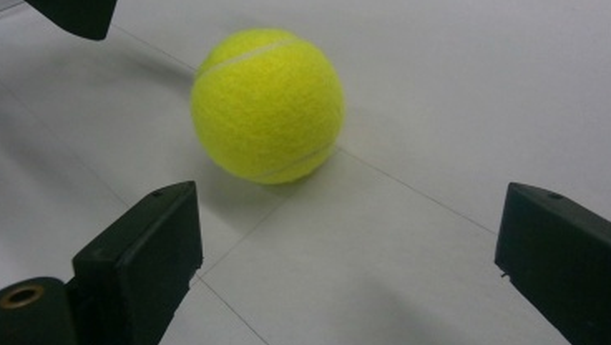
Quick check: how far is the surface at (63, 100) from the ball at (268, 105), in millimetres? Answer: ~183 mm
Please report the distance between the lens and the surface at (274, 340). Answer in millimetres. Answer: ~130 mm
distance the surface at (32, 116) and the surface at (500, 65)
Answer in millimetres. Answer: ~298 mm
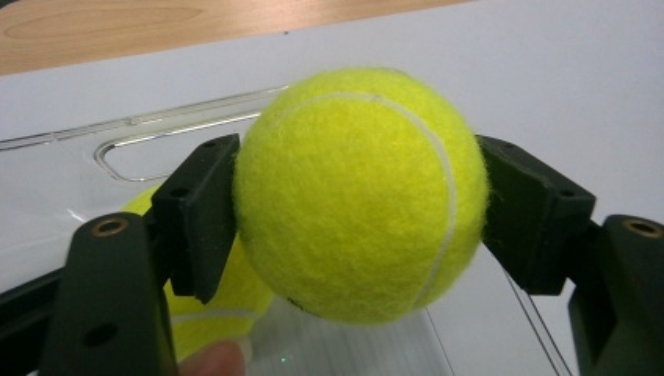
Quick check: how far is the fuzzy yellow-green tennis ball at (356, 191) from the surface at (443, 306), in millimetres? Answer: ~124 mm
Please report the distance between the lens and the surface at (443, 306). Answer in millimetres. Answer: ~171 mm
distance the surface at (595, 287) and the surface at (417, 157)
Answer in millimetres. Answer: ~45 mm
